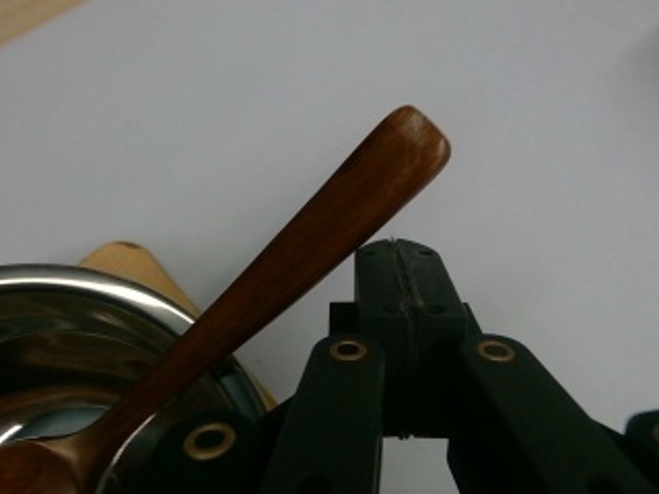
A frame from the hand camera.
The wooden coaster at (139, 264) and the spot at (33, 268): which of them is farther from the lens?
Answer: wooden coaster at (139, 264)
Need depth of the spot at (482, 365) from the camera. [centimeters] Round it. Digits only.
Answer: 7
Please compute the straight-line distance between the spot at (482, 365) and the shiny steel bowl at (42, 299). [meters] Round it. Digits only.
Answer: 0.11
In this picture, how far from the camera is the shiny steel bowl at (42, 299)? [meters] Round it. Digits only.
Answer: 0.12
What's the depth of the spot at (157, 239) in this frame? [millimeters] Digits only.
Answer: 176
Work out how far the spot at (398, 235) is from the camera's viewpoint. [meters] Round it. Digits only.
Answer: 0.18
